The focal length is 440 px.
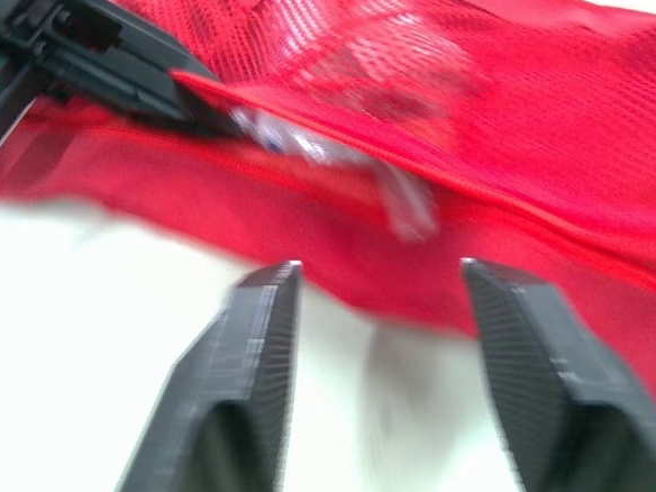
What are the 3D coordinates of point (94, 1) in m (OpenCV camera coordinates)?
(-0.085, -0.089, 0.159)

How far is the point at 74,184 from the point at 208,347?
0.486ft

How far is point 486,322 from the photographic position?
0.280ft

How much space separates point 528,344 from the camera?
6.8 centimetres

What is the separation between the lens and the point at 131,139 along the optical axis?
17.9cm

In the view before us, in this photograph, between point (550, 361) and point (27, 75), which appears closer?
point (550, 361)

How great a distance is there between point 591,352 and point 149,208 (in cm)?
15.4

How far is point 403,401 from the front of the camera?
12.3 centimetres

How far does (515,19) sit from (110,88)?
16.3cm

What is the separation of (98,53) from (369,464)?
0.552 feet

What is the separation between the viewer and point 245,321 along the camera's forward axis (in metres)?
0.070

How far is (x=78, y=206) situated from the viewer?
17.8 centimetres

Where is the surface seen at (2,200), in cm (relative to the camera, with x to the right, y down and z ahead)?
(-13.8, -1.9, 18.4)

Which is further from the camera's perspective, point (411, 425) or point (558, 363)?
point (411, 425)

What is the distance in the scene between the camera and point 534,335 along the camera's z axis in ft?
0.218

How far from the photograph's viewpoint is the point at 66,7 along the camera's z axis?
15.6 cm

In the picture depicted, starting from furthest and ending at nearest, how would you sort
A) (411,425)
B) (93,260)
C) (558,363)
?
(93,260), (411,425), (558,363)

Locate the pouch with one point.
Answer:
(502, 173)
